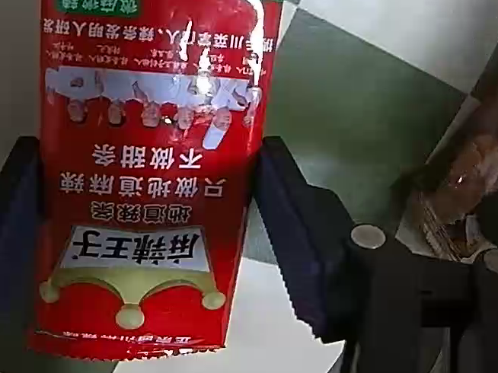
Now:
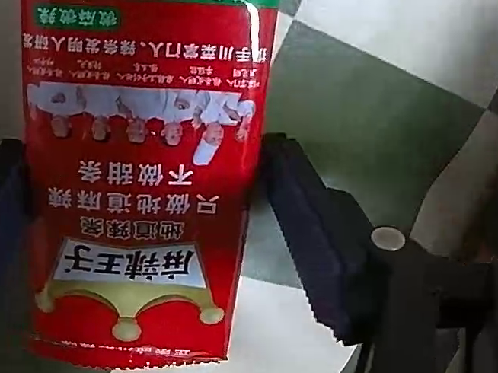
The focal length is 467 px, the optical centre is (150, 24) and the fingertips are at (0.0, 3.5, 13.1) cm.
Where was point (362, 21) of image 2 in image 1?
[360, 10]
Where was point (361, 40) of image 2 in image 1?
[359, 28]
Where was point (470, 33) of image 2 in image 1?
[459, 24]
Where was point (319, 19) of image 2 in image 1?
[320, 7]
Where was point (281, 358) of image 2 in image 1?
[280, 345]
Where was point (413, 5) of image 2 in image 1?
out of view
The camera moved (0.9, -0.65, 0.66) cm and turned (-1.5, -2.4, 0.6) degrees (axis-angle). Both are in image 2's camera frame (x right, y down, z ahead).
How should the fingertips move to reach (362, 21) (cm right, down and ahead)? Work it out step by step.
Same point in image 1: (360, 10)
Lens distortion: large, but it mostly cancels out here
Without the rotation = (360, 10) rotated by (1.5, 2.4, -0.6) degrees = (384, -5)
Shift in y = -5 - 21 = -26 px
Pixels from centre = -5 - 24 = -29 px
Depth = (focal length · move down - pixels from centre · move ahead) / shift = (467 · (-0.65) - (-29) · 0.66) / (-26) = (-303.55 - (-19.14)) / (-26) = -284.41 / (-26) = 10.9 cm
Right of the camera ≈ 5.4 cm
Down from the camera ≈ -0.1 cm
From the fingertips = (right, down, depth) - fingertips = (5.4, -0.1, 10.9) - (0.0, 3.5, 13.1) = (5.4, -3.6, -2.2) cm
Between the fingers? no
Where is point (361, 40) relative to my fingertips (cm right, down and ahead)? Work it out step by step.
Same point in image 1: (359, 28)
Lens distortion: large, but it mostly cancels out here
Without the rotation = (359, 28) rotated by (1.5, 2.4, -0.6) degrees = (383, 13)
Shift in y = 13 - 40 = -27 px
Pixels from centre = 13 - 24 = -11 px
Depth = (focal length · move down - pixels from centre · move ahead) / shift = (467 · (-0.65) - (-11) · 0.66) / (-27) = (-303.55 - (-7.26)) / (-27) = -296.29 / (-27) = 11.0 cm
Right of the camera ≈ 5.4 cm
Down from the camera ≈ 0.4 cm
From the fingertips = (right, down, depth) - fingertips = (5.4, 0.4, 11.0) - (0.0, 3.5, 13.1) = (5.4, -3.1, -2.1) cm
Between the fingers? no
